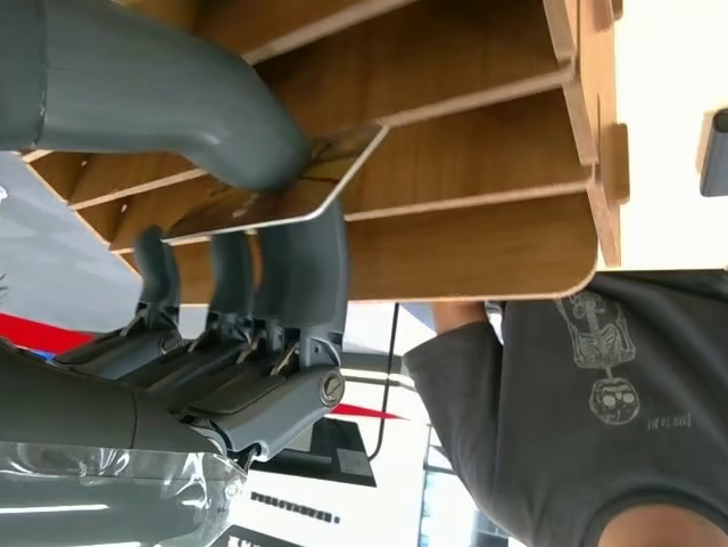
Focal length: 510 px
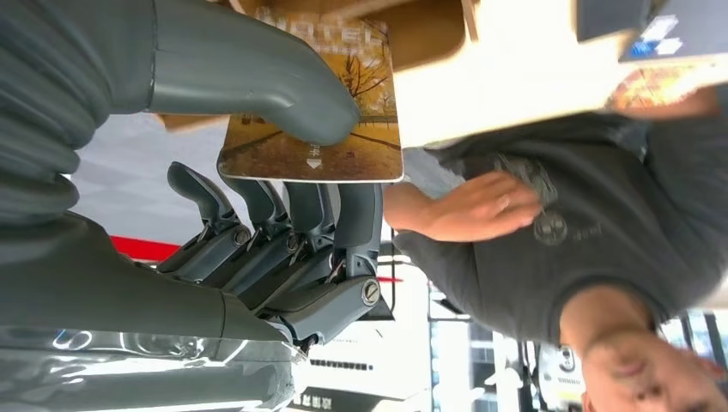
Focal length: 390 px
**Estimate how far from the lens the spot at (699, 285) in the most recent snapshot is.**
54.7 cm

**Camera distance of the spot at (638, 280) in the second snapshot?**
56.4 cm

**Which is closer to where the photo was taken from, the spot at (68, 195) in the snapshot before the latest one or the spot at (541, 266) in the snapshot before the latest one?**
the spot at (541, 266) in the snapshot before the latest one

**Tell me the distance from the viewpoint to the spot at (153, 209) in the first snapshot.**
25.1 cm

